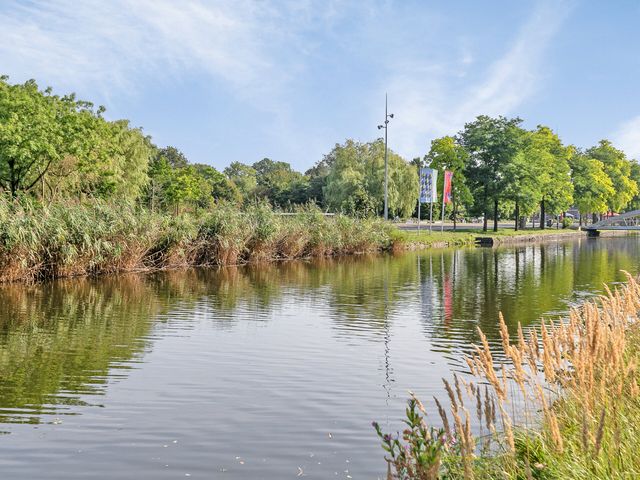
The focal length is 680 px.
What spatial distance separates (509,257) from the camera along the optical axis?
4353 centimetres

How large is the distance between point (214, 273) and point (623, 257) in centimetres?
2892

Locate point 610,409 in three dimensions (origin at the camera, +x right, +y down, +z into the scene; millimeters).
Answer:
(2049, 1196, 4805)

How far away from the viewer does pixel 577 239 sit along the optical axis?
252 ft

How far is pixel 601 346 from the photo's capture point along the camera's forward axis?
169 inches

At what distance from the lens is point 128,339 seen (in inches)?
541

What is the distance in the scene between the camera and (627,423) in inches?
192

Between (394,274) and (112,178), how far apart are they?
24.3 meters

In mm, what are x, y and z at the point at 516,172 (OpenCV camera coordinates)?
(19438, -6677, 67375)

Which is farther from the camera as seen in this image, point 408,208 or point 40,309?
point 408,208

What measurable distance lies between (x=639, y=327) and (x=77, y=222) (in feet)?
69.9

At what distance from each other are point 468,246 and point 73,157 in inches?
1236

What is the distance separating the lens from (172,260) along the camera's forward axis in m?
31.2

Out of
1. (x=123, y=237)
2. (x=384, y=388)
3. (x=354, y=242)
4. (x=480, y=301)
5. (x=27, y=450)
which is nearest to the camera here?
(x=27, y=450)

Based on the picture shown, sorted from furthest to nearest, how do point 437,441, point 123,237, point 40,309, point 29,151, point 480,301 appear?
point 29,151
point 123,237
point 480,301
point 40,309
point 437,441

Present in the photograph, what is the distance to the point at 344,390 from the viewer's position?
9.80m

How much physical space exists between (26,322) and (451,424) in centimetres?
1129

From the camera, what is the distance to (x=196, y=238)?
3244 cm

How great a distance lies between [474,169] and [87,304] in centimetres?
5452

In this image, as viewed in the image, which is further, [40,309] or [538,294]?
[538,294]

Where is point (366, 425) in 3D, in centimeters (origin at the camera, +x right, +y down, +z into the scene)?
(56, 223, 818)

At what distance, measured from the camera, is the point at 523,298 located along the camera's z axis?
854 inches

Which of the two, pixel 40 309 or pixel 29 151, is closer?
pixel 40 309
